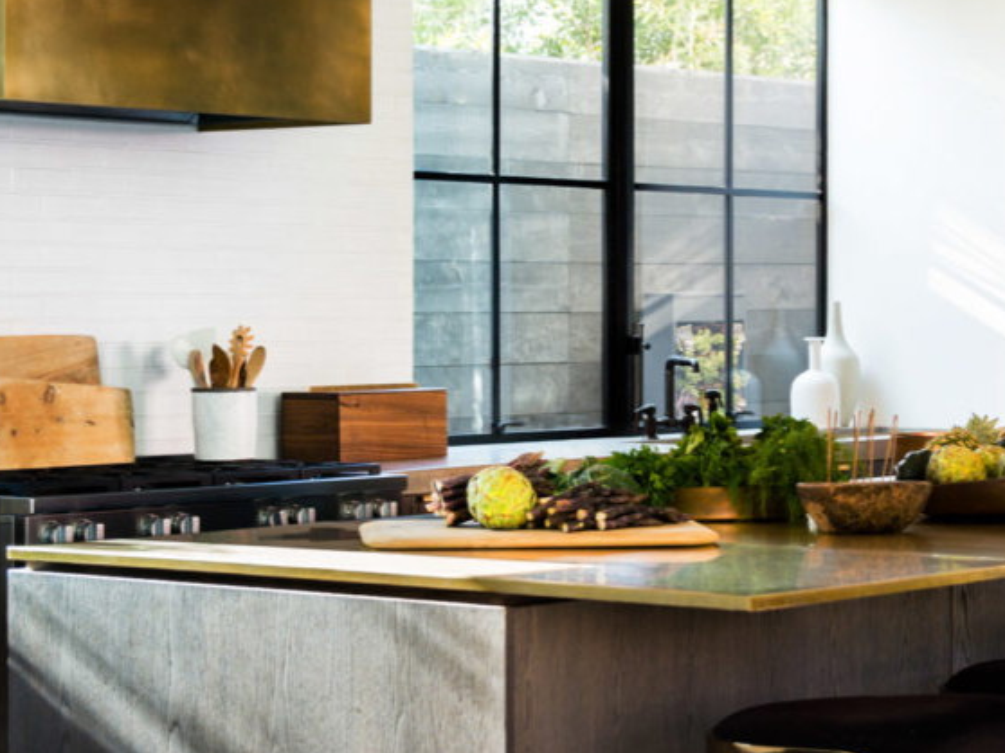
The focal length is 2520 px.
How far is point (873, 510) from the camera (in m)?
4.316
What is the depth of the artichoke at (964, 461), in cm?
473.4
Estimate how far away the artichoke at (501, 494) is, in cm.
408.6
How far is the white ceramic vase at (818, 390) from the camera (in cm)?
889.1
